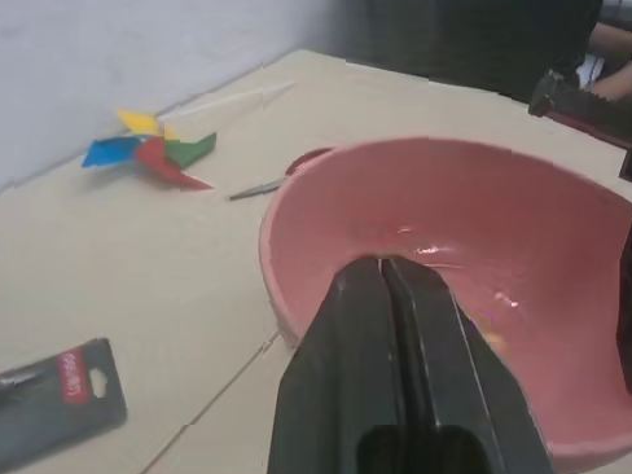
1. Distance from the black carded pen at pixel 22,413 to point 150,206?
Somewhere around 25.0 cm.
2. camera to the black carded pen at pixel 22,413 distance pls
It's about 37.4 cm away.
3. Point 483,290 is how far from the camera?
The depth is 19.6 cm.
4. Any idea how far point 453,321 is from point 214,229?
Close to 47.1 cm.
5. As seen in the photo, which lies farther from the camera: point 307,5 or point 150,206?
I'd go with point 307,5.
6. How far away from the viewer does point 214,229 sit?
52.4 cm.
7. Where along the depth axis is point 373,213, counting from the camera?
Depth: 19.5 cm.
